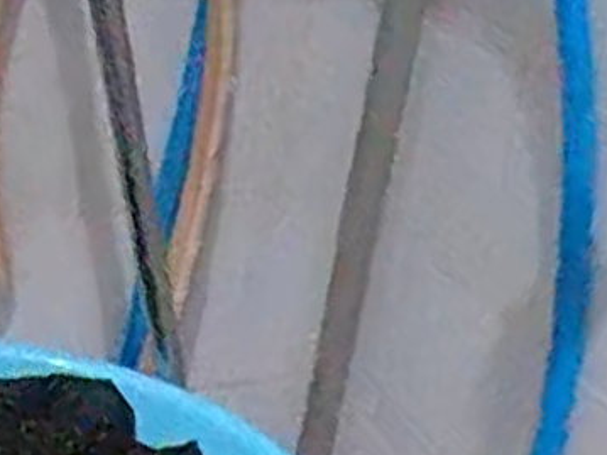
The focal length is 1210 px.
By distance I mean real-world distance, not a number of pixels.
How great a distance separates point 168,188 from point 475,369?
10.28 inches

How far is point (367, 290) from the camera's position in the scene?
0.88 m

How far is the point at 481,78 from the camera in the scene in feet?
2.64

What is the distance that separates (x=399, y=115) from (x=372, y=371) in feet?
0.64

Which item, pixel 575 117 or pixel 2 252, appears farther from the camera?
pixel 2 252

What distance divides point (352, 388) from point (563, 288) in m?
0.24

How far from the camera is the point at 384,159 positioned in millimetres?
838

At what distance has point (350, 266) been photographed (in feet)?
2.89

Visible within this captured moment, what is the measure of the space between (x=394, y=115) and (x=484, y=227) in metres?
0.10

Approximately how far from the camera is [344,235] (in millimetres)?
871

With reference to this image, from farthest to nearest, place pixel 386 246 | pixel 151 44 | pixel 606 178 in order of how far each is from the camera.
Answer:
pixel 386 246 > pixel 151 44 > pixel 606 178

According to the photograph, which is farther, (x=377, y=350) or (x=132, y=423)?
(x=377, y=350)

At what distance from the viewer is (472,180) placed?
0.83 metres

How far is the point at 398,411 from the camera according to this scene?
2.936ft

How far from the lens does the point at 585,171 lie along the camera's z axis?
26.88 inches

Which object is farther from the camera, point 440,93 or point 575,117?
point 440,93

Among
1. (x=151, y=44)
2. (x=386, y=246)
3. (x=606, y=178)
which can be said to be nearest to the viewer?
(x=606, y=178)

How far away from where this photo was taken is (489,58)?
0.80 metres

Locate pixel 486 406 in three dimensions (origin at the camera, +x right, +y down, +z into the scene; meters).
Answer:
(0.128, 0.127, 0.881)

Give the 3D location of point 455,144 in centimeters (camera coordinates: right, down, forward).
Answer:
(10.1, -5.6, 82.8)

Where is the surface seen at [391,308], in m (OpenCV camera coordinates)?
(0.062, 0.058, 0.881)

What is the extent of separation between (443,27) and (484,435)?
293mm

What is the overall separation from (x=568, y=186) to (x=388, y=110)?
0.17 metres
